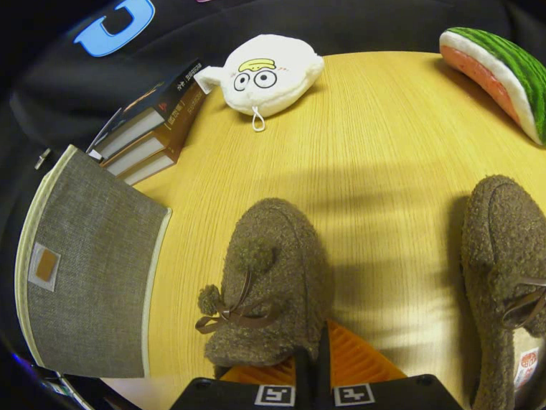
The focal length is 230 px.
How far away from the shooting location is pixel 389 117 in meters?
0.26

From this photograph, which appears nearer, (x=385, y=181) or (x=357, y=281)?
(x=357, y=281)

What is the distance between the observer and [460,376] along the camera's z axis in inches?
3.30

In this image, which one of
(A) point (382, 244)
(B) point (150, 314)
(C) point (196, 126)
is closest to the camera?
(A) point (382, 244)

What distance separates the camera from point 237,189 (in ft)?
0.94

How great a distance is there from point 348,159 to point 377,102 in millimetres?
136

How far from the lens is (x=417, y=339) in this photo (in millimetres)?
122

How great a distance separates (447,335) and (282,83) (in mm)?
370

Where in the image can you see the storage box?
[90,270]

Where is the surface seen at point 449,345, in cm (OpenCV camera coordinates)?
(12.7, 11.8, 10.6)

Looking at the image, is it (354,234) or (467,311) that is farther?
(354,234)

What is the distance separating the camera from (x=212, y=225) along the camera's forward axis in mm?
270

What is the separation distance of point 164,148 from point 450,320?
435 mm

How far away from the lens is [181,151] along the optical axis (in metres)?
0.40

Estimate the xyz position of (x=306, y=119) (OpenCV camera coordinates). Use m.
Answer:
(0.042, -0.140, 0.313)

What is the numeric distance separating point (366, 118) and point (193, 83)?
354mm

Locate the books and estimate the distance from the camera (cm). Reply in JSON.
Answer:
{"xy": [148, 125], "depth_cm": 29.9}

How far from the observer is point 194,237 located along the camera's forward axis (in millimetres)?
274

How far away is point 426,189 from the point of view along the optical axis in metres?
0.19
